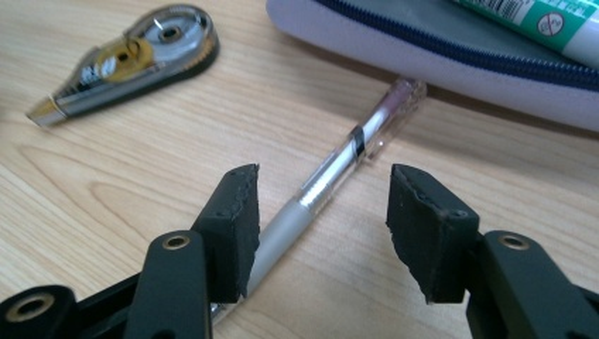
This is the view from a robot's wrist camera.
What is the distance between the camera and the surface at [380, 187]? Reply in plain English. Somewhere near 126 mm.
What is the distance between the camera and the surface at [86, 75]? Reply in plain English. Somewhere near 153 mm.
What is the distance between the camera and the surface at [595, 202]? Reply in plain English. Somewhere near 116 mm.
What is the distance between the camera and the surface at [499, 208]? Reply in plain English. Somewhere near 118 mm.
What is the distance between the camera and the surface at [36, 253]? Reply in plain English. Somewhere near 123 mm.
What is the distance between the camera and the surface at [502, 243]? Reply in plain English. Somewhere near 63 mm.
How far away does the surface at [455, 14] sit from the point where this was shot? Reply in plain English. Its depth is about 164 mm.
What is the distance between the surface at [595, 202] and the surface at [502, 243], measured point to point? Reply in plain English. About 88 mm.
